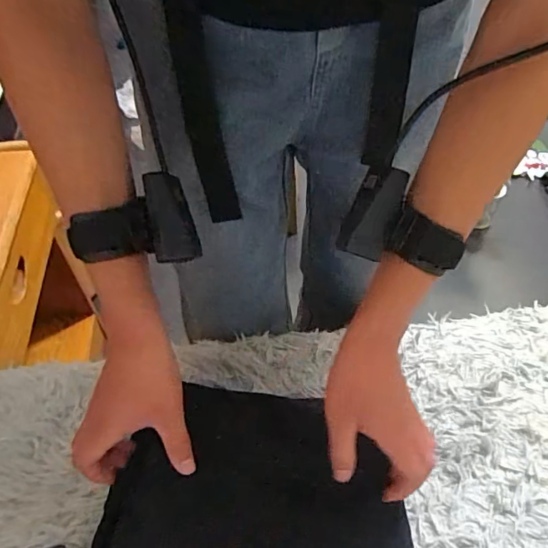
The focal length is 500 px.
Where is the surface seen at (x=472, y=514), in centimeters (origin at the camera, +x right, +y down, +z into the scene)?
(20.4, 24.7, 46.7)

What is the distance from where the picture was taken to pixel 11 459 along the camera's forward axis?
1.706ft

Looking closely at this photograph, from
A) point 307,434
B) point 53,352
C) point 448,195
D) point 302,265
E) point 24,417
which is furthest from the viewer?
point 53,352

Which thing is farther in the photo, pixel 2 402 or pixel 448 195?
pixel 2 402

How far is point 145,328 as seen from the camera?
1.346ft

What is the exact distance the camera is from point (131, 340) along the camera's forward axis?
1.344ft

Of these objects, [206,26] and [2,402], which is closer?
[206,26]

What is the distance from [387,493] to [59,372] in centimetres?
37.0

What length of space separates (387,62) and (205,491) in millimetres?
413

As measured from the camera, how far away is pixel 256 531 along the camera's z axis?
0.43 m

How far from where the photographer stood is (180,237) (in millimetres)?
415

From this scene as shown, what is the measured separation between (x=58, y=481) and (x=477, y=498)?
430 mm

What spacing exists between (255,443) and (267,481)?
0.124 feet

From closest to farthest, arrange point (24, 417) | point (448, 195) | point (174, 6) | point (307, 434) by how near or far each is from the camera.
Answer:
point (448, 195)
point (174, 6)
point (307, 434)
point (24, 417)

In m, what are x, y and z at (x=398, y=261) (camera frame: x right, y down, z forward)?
(0.098, -0.008, 0.378)

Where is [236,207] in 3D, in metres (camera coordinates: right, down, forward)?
(-0.034, -0.064, 0.529)

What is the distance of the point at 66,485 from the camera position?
0.51 meters

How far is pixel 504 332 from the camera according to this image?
62.1 cm

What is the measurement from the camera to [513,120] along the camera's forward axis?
1.102 feet

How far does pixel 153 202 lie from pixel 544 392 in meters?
0.48

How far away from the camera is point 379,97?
466 mm

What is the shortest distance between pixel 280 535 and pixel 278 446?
80 millimetres

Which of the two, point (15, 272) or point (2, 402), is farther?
point (15, 272)
